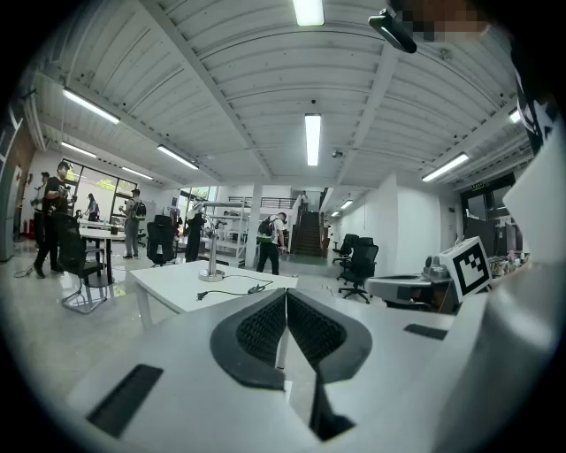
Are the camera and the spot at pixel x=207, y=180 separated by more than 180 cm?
Yes
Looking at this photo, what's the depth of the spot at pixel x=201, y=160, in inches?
Approximately 122.6 in
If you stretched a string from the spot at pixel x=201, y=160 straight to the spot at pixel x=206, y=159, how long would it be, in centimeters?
Approximately 20.6 cm
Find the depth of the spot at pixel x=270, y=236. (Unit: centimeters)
Approximately 253.6 cm
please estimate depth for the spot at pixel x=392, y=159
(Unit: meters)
Approximately 2.255 m
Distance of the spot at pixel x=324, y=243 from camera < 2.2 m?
No
